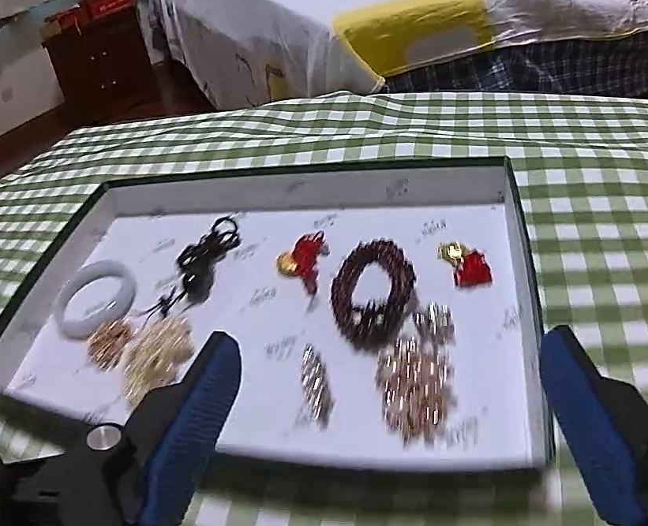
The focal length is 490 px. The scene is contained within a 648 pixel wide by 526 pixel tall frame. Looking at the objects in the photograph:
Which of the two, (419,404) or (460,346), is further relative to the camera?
(460,346)

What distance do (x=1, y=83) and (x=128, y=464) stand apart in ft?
8.75

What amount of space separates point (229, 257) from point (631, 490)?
29.5 cm

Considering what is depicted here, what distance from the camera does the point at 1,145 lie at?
2068 millimetres

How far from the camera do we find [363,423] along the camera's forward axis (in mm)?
220

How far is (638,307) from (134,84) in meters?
2.22

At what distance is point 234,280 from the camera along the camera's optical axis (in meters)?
0.31

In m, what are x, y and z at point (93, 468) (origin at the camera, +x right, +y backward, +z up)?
(-0.040, -0.071, -0.036)

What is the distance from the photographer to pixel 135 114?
1.96 m

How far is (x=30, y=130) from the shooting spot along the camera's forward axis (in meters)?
2.11

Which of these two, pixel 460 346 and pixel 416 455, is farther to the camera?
pixel 460 346

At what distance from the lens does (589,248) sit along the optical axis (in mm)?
269

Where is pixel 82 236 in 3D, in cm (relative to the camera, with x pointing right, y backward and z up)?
(-19.7, -35.8, 1.7)

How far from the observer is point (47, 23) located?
5.497 feet

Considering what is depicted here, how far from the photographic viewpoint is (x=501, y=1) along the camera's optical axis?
0.55 m

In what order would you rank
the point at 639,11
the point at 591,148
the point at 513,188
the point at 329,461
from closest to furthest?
the point at 329,461, the point at 513,188, the point at 591,148, the point at 639,11

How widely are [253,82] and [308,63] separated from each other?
301 mm

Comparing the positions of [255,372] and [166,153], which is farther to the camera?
[166,153]

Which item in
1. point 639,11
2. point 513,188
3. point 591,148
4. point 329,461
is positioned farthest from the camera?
point 639,11

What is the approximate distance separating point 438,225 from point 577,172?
0.387ft

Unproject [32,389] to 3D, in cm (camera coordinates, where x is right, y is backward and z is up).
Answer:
(-19.3, -27.0, -8.7)

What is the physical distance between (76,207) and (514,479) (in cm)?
43.7

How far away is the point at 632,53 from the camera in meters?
0.69
